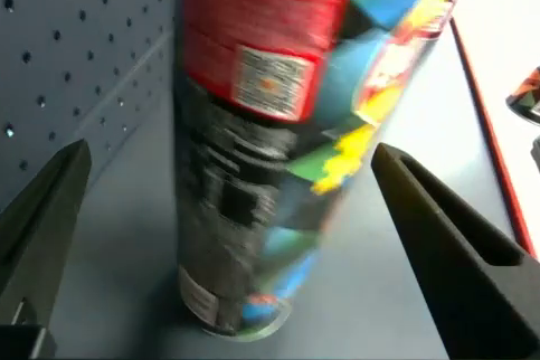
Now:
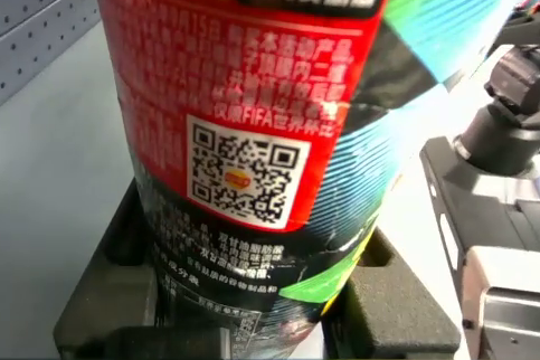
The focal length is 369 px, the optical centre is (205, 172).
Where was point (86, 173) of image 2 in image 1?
hidden
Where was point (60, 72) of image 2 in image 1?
hidden
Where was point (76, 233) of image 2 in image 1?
hidden
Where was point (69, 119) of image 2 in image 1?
hidden
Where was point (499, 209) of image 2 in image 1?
out of view
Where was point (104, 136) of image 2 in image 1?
hidden
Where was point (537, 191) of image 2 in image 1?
out of view
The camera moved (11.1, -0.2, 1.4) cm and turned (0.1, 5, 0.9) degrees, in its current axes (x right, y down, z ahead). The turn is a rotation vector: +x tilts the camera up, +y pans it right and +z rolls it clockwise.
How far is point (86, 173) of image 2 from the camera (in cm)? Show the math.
Same point in image 1: hidden, so can't triangulate
Depth: about 27.1 cm
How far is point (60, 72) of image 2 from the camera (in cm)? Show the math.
Same point in image 1: hidden, so can't triangulate
Depth: about 37.7 cm
